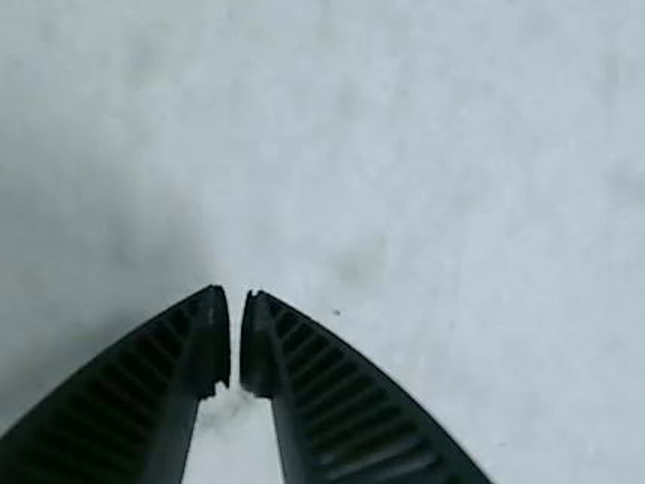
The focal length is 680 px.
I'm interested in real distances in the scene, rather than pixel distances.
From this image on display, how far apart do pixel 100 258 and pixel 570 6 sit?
0.400ft

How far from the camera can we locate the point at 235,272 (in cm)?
13.5

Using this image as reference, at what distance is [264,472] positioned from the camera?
13.8 centimetres

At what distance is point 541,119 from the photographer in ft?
0.532

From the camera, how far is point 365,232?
146 mm

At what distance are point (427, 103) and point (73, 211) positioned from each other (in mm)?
78

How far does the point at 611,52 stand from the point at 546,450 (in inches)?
3.80

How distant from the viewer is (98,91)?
12.4 cm

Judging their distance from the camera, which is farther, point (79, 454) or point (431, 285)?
point (431, 285)

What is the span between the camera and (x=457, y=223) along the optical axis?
0.155m

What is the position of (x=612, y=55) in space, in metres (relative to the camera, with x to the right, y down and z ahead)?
(0.070, -0.045, 0.169)

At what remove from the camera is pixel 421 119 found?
15.0 centimetres

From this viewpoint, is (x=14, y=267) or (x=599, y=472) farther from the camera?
(x=599, y=472)

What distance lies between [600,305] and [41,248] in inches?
5.09

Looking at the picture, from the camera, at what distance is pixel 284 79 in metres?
0.138

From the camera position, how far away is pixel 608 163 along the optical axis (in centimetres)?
17.0

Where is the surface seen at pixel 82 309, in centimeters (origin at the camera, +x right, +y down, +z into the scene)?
(-4.5, 1.3, 12.5)

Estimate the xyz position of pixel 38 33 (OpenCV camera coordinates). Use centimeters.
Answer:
(-5.1, -3.8, 12.0)

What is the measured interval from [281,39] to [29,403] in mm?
85

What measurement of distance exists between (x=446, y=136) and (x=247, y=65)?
0.048 m

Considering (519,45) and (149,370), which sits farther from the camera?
(519,45)
